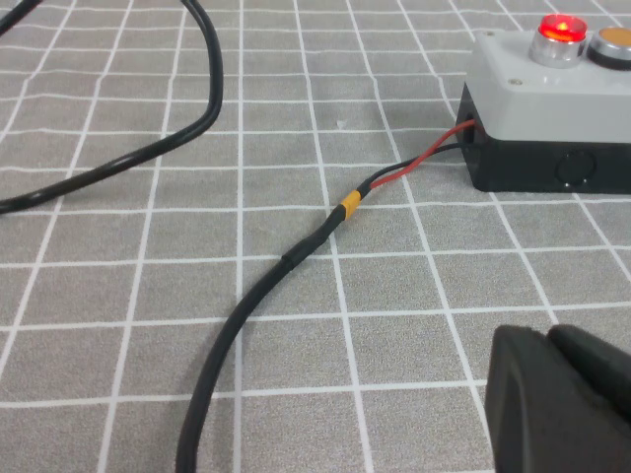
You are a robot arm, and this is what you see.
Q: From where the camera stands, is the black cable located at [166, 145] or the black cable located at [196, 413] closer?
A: black cable located at [196, 413]
